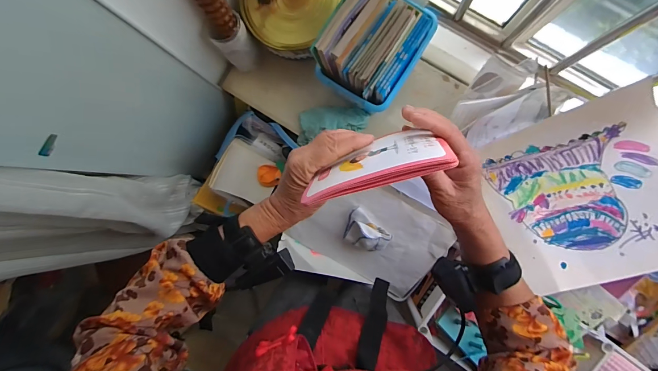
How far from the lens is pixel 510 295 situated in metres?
0.371

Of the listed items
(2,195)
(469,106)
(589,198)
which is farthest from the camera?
(469,106)

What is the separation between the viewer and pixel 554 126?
2.044ft

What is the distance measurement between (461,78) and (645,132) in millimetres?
393

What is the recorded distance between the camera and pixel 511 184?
65.7 cm

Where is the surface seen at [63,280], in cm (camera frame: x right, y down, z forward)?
(-97.1, 34.7, 117.5)

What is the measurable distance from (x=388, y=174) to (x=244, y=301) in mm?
1091

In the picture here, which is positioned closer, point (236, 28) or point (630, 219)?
point (630, 219)

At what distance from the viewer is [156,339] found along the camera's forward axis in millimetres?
321

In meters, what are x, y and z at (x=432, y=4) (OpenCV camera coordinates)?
(0.231, -0.405, 0.717)

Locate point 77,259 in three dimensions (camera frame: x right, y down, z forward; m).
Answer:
(-0.557, 0.163, 0.710)

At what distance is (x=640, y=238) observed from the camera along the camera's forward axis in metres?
0.525

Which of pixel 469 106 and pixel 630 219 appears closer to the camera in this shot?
pixel 630 219

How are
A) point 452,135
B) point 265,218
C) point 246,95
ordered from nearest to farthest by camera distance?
point 452,135 < point 265,218 < point 246,95

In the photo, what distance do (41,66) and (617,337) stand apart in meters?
1.290

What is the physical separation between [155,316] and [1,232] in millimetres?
420

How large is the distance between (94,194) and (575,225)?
89.8cm

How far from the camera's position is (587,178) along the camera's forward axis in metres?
0.596

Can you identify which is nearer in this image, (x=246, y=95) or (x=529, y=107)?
(x=529, y=107)

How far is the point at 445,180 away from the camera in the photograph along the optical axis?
0.344 metres

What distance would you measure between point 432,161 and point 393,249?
44.7 centimetres

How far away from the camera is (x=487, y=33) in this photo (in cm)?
71.0

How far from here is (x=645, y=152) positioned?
572 mm
